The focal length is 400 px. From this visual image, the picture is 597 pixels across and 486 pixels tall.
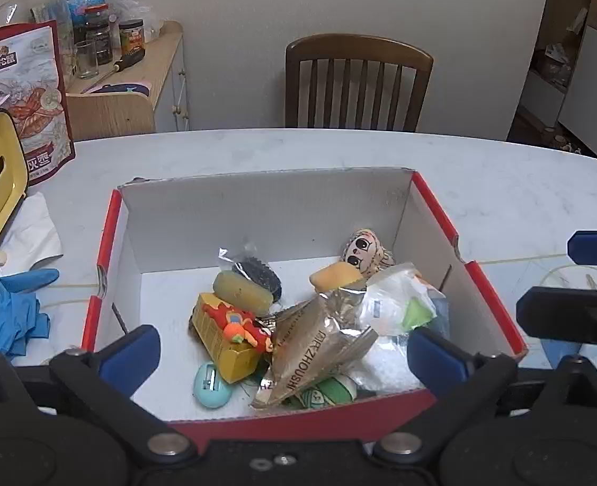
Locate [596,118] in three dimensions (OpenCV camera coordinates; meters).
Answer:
(2.001, -0.821, 1.981)

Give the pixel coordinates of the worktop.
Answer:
(532, 193)

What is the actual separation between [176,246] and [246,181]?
9.5 centimetres

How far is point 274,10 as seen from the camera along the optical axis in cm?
104.2

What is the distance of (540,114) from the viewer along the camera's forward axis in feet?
8.163

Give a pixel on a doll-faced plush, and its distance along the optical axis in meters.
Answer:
(366, 250), 0.384 meters

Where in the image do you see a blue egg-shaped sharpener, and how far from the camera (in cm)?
(212, 385), 28.6 cm

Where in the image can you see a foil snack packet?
[310,353]

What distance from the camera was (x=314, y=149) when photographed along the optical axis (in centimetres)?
58.1

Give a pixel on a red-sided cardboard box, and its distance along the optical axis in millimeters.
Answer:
(437, 215), 325 millimeters

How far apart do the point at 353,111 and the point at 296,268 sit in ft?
3.127

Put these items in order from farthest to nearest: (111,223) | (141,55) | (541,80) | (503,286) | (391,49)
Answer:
(541,80)
(391,49)
(141,55)
(503,286)
(111,223)

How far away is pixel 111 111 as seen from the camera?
1.853ft

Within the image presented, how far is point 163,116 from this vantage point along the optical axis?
2.311 ft

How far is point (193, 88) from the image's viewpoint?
3.862 feet

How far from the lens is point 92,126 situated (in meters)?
0.571

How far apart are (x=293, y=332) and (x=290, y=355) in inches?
0.75

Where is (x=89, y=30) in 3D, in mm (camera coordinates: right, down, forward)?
(-488, -498, 734)

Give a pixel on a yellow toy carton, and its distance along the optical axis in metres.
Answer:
(222,337), 0.283 metres

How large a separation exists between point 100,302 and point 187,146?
37.8cm

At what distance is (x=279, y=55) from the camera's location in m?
1.145

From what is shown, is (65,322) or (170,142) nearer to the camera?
(65,322)

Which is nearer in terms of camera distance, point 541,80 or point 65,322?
point 65,322
